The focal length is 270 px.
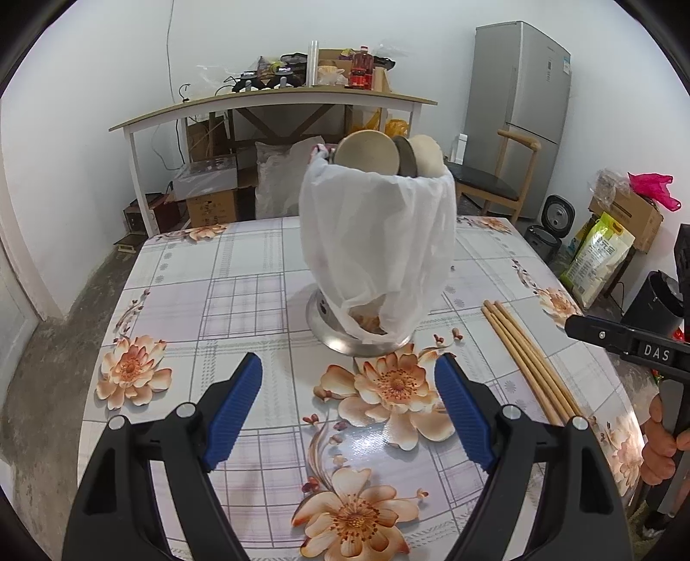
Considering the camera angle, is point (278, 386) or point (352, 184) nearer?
point (352, 184)

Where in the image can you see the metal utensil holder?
(362, 349)

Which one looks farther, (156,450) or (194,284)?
(194,284)

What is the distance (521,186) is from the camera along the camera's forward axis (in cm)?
160.1

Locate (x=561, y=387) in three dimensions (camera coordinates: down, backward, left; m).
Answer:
(0.109, -0.210, -0.243)

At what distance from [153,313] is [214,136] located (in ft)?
5.166

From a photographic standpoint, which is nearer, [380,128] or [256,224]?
[256,224]

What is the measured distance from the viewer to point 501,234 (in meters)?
0.478

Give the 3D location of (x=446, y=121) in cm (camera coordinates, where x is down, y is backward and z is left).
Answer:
(-142.1, -177.9, -84.7)

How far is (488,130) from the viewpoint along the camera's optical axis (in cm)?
152.3

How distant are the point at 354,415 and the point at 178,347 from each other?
19.0cm

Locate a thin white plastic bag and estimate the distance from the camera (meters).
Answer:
[380,233], 0.162 meters

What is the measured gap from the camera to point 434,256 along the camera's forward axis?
185 millimetres

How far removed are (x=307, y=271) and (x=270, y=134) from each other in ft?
5.381

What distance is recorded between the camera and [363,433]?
19.0 centimetres

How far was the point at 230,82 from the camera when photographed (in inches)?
35.32

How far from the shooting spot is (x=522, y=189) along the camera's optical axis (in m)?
0.957

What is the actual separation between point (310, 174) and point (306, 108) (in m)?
1.774

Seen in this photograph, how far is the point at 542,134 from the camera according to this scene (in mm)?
1299
